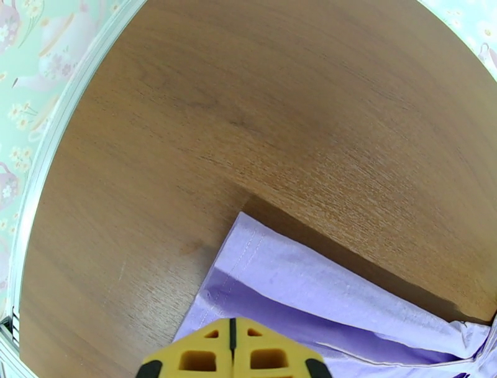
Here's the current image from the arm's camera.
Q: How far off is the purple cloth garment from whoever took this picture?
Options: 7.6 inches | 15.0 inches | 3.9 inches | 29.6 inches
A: 7.6 inches
